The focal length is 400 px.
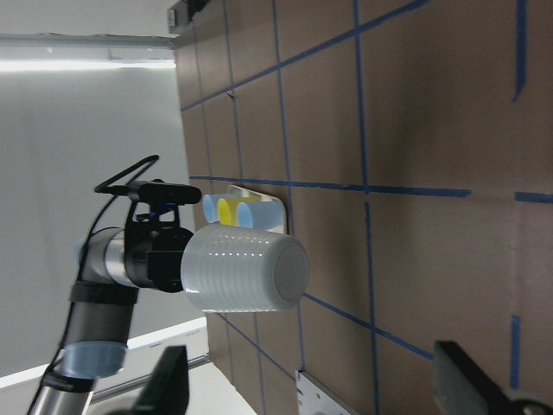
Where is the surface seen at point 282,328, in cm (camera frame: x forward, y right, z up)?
(97.8, 1.1, -29.5)

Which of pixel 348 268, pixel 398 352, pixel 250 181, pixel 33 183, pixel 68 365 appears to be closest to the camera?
pixel 68 365

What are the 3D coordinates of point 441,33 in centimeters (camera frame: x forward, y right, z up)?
(47.7, 19.5, 20.8)

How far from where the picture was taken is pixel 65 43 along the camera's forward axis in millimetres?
1281

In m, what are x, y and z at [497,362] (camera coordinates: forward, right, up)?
(0.482, 0.263, -0.187)

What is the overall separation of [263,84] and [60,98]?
131.4cm

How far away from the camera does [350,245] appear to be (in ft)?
2.280

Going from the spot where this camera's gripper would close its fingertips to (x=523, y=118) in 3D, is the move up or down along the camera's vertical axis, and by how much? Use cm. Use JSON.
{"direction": "up", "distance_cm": 15.0}

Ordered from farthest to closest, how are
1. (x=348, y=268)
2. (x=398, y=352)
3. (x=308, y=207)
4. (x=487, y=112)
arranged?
1. (x=308, y=207)
2. (x=348, y=268)
3. (x=398, y=352)
4. (x=487, y=112)

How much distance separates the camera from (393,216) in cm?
59.4

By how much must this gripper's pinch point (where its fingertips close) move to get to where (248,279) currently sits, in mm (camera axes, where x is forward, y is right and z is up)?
(163, -36, 0)

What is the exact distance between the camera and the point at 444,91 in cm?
48.7

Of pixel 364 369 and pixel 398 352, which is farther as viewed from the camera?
pixel 364 369

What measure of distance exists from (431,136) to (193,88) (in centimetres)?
94.0

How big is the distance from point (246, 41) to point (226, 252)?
2.320 ft

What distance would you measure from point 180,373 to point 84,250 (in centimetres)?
46.1

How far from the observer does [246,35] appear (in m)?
0.906

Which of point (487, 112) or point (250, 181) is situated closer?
point (487, 112)

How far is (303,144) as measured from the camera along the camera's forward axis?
774 millimetres

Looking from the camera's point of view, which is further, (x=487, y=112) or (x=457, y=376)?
(x=487, y=112)

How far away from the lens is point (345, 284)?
28.54 inches

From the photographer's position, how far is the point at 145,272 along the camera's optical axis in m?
0.380

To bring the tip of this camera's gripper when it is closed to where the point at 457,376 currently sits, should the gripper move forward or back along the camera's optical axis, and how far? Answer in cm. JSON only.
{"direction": "back", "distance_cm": 3.5}

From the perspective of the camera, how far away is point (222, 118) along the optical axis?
1103mm

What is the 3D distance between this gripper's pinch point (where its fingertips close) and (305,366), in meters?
0.807

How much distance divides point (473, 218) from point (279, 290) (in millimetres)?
283

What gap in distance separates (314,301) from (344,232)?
200 millimetres
